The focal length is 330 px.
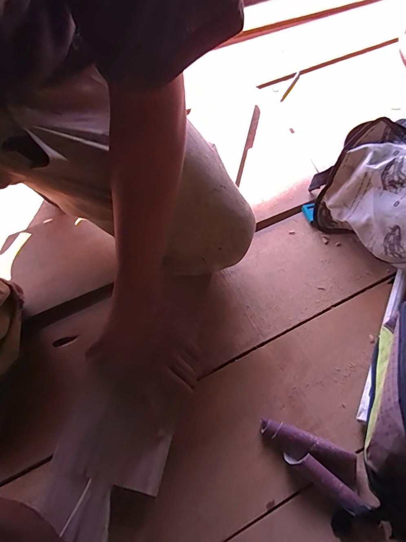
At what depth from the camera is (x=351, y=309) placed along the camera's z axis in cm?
55.4

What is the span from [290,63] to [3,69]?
96.4cm

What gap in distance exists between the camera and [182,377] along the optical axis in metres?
0.442

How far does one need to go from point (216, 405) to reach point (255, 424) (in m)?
0.061

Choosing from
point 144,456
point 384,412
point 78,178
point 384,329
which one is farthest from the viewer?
point 384,329

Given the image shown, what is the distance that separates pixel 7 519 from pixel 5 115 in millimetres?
403

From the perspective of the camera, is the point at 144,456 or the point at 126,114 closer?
the point at 126,114

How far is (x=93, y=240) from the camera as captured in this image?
612mm

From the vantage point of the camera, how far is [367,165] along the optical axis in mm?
510

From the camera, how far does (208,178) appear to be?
1.429ft

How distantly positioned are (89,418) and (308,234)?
1.588 ft

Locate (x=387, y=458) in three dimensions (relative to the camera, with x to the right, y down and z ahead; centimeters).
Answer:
(17.8, 18.1, 31.4)

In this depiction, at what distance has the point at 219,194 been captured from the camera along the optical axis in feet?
1.452

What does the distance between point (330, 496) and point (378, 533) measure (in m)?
0.069

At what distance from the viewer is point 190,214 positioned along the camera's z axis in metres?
0.432

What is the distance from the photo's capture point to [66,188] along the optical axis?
1.262 feet

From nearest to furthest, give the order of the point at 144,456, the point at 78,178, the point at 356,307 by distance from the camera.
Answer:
the point at 78,178 < the point at 144,456 < the point at 356,307

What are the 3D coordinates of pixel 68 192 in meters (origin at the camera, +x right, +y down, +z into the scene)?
(-0.162, -0.095, 0.392)

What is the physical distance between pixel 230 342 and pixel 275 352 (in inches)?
2.87

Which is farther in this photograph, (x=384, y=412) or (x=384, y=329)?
(x=384, y=329)

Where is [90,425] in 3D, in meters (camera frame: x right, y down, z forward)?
(-0.153, 0.210, 0.442)

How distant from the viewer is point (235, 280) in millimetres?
576
